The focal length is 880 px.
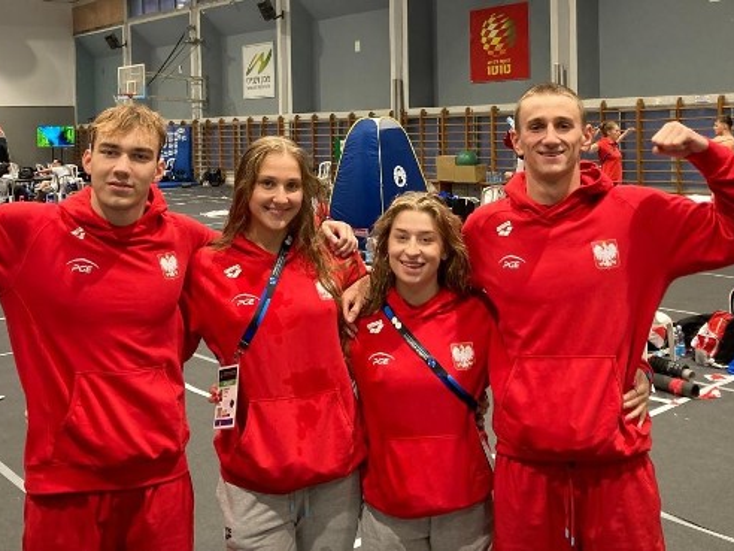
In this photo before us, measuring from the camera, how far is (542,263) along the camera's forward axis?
2661 millimetres

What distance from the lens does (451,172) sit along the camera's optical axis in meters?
21.0

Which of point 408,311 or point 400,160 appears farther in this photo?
point 400,160

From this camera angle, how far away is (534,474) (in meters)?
2.60

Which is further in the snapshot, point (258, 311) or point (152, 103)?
point (152, 103)

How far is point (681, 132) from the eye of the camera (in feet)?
8.10

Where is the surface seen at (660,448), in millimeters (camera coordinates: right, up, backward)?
(1907, -1127, -5765)

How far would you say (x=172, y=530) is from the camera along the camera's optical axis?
2566mm

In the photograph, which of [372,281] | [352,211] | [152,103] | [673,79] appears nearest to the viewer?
[372,281]

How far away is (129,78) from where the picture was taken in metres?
32.4

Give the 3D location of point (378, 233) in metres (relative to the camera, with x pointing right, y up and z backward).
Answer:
(0.04, 0.15, -3.10)

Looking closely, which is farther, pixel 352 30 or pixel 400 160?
pixel 352 30

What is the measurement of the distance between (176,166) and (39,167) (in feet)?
20.2

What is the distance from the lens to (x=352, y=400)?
113 inches

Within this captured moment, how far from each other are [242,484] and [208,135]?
30057 mm

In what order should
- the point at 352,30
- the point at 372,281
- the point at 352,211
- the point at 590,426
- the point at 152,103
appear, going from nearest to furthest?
the point at 590,426
the point at 372,281
the point at 352,211
the point at 352,30
the point at 152,103

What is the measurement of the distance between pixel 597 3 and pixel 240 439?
64.8 feet

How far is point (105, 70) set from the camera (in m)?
37.3

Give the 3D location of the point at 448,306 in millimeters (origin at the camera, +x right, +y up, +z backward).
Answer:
(268, -103, -2904)

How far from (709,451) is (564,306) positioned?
12.0 ft

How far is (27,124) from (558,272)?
122 ft

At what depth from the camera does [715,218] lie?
2601mm

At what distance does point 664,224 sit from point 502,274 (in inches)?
19.9
